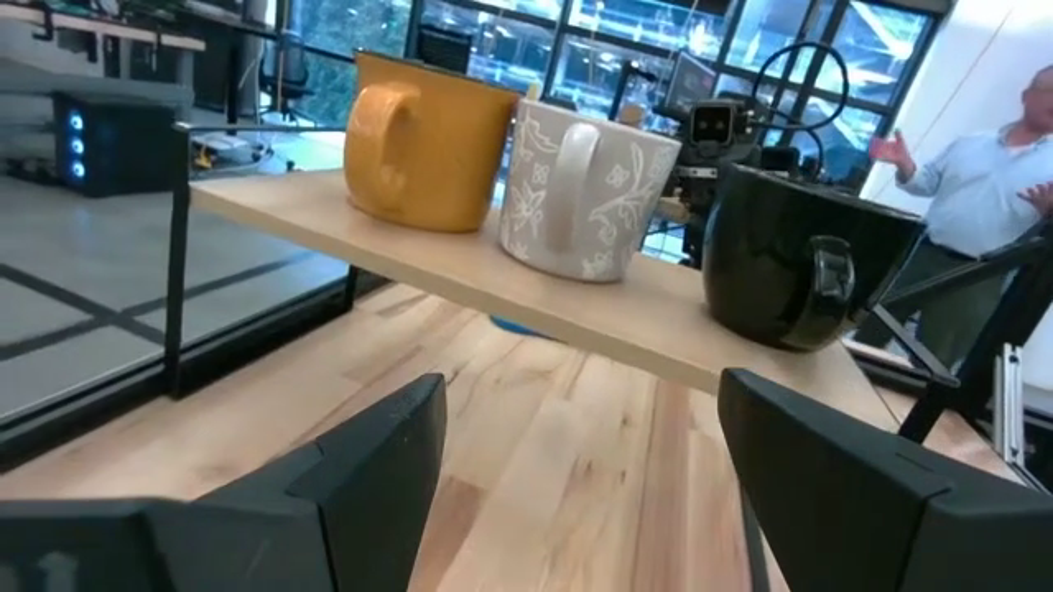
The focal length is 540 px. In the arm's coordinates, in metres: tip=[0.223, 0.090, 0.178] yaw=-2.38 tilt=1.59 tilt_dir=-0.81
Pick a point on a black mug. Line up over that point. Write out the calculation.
Black mug: pixel (807, 252)
Where the gripper would land: below the picture
Error right in the picture ≈ 0.128 m
Error up in the picture ≈ 0.165 m
Picture right, in the arm's axes = (cos(yaw), sin(yaw)) = (cos(-2.38), sin(-2.38)) = (-0.724, -0.690)
Picture up, in the arm's axes = (-sin(yaw), cos(yaw)) = (0.690, -0.724)
Move = error right · picture right + error up · picture up = 0.128 · (-0.724, -0.690) + 0.165 · (0.690, -0.724) = (0.021, -0.208) m
Target = tip + move = (0.223, 0.090) + (0.021, -0.208) = (0.244, -0.118) m
Distance to move = √(0.021² + (-0.208)²) = 0.209 m
Lined up already (within 0.02 m)? 0.209 ≥ 0.02, so no
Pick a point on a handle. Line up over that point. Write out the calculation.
Handle: pixel (561, 206)
Where the gripper would land: below the picture
Error right in the picture ≈ 0.002 m
Error up in the picture ≈ 0.167 m
Picture right, in the arm's axes = (cos(yaw), sin(yaw)) = (cos(-2.38), sin(-2.38)) = (-0.724, -0.690)
Picture up, in the arm's axes = (-sin(yaw), cos(yaw)) = (0.690, -0.724)
Move = error right · picture right + error up · picture up = 0.002 · (-0.724, -0.690) + 0.167 · (0.690, -0.724) = (0.114, -0.122) m
Target = tip + move = (0.223, 0.090) + (0.114, -0.122) = (0.337, -0.032) m
Distance to move = √(0.114² + (-0.122)²) = 0.167 m
Lined up already (within 0.02 m)? 0.167 ≥ 0.02, so no
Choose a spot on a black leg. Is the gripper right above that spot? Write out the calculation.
Black leg: pixel (181, 175)
Where the gripper would land: below the picture
Error right in the picture ≈ -0.209 m
Error up in the picture ≈ 0.210 m
Picture right, in the arm's axes = (cos(yaw), sin(yaw)) = (cos(-2.38), sin(-2.38)) = (-0.724, -0.690)
Picture up, in the arm's axes = (-sin(yaw), cos(yaw)) = (0.690, -0.724)
Move = error right · picture right + error up · picture up = -0.209 · (-0.724, -0.690) + 0.210 · (0.690, -0.724) = (0.296, -0.008) m
Target = tip + move = (0.223, 0.090) + (0.296, -0.008) = (0.519, 0.082) m
Distance to move = √(0.296² + (-0.008)²) = 0.296 m
Lined up (within 0.02 m)? 0.296 ≥ 0.02, so no
